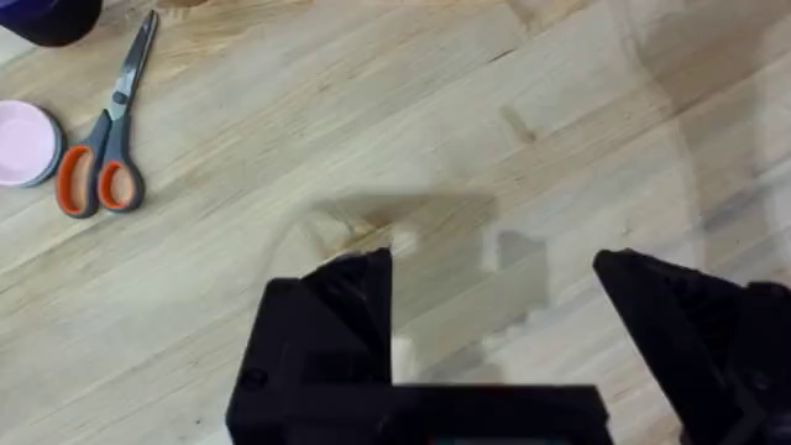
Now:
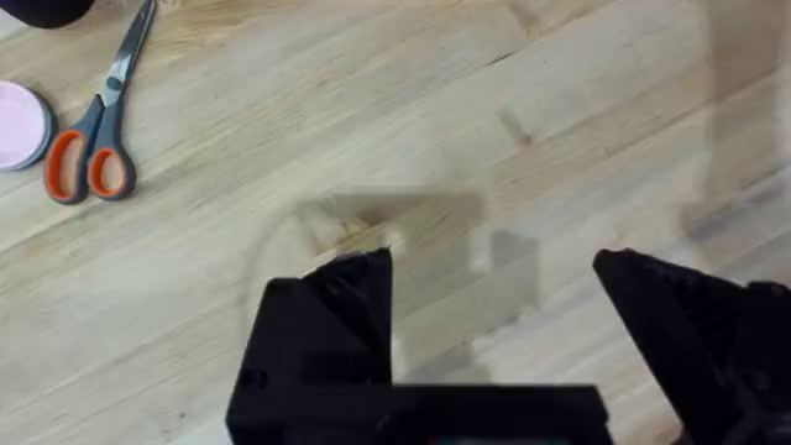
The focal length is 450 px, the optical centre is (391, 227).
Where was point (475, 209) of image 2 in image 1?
[481, 208]
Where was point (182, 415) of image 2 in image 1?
[198, 421]
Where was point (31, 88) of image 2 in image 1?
[41, 106]
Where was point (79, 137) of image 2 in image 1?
[88, 152]
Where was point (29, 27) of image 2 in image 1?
[35, 47]
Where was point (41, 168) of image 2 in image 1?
[53, 184]
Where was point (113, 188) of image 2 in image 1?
[123, 200]
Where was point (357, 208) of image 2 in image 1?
[364, 211]
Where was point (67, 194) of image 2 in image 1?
[79, 208]
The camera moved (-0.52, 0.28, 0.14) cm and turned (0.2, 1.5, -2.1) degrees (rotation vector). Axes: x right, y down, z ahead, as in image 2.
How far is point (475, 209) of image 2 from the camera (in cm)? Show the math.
Match in image 1: (481, 208)
Lens distortion: small
Without the rotation = (481, 208) rotated by (-0.2, -1.5, 2.1) degrees = (469, 213)
Disparity in x = 469 - 475 = -6 px, too small to triangulate
Estimated depth ~ 43.7 cm
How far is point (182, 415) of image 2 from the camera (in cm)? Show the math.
Match in image 1: (198, 421)
Lens distortion: small
Without the rotation = (198, 421) rotated by (-0.2, -1.5, 2.1) degrees = (176, 418)
Disparity in x = 176 - 182 = -6 px, too small to triangulate
Estimated depth ~ 41.9 cm
